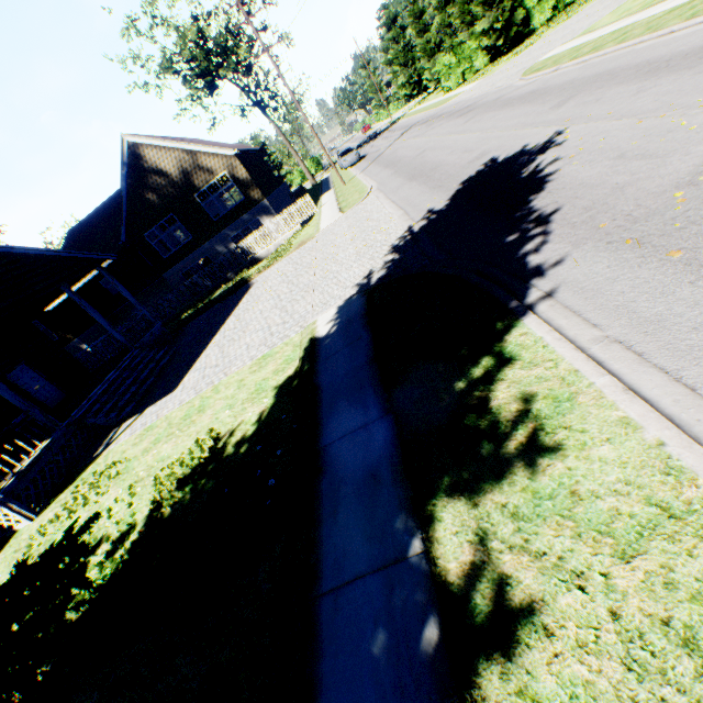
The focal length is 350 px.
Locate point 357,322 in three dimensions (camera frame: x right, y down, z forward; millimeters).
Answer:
(120, -578, 6977)

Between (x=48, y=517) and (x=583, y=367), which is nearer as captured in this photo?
(x=583, y=367)

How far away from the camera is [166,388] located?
11.7m

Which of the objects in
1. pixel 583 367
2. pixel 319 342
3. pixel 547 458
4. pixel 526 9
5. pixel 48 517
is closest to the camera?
pixel 547 458

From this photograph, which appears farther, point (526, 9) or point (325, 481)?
point (526, 9)

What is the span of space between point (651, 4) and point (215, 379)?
72.4 ft

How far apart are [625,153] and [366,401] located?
253 inches

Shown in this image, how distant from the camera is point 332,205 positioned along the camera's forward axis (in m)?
21.5

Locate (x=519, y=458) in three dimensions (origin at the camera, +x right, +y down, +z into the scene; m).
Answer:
(1.46, 0.93, 3.06)

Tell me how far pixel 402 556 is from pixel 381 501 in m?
0.60

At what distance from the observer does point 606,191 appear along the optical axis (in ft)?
18.6

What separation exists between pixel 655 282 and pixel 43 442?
1542 centimetres

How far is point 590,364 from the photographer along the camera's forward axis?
3365 millimetres

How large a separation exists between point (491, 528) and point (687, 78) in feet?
32.9

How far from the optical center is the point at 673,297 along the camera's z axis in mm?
3539

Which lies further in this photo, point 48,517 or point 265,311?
point 265,311

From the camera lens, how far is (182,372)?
39.3ft

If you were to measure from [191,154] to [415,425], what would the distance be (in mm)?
26676

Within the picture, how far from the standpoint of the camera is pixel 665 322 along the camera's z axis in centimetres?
339

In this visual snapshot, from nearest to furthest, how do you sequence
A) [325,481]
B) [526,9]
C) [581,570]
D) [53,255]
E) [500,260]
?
[581,570] < [325,481] < [500,260] < [53,255] < [526,9]

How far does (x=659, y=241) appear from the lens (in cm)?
422

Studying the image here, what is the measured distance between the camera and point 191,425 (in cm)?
809

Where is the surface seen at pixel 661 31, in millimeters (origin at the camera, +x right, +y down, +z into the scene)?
(9070, -9358, 10273)
